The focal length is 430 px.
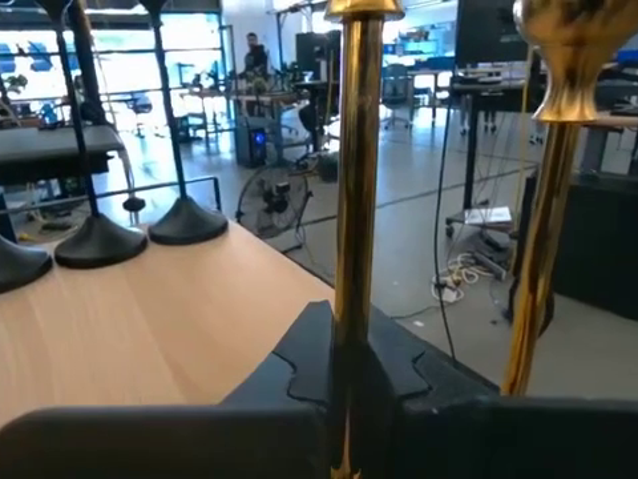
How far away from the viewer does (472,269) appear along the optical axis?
2502 mm

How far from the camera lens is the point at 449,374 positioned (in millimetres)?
67

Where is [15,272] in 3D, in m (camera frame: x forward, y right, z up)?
(0.279, -0.207, -0.022)

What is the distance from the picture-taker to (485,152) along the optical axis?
403.2cm

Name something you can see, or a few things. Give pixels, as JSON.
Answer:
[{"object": "thin gold holder", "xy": [354, 173]}]

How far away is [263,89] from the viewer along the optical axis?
4.948 meters

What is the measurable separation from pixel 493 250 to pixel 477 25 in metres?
1.289

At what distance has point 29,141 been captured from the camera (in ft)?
3.172

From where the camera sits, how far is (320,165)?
450.9 cm

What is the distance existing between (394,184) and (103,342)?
4170 mm

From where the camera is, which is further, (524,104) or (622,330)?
(524,104)

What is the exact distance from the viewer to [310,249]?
2.887m

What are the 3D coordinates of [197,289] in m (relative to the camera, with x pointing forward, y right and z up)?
(0.274, -0.079, -0.032)

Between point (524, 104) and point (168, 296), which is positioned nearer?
point (168, 296)

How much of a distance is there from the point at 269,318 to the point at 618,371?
190.2cm

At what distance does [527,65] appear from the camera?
2.276 meters

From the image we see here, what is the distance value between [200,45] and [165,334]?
5261 millimetres

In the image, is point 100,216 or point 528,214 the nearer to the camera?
point 100,216
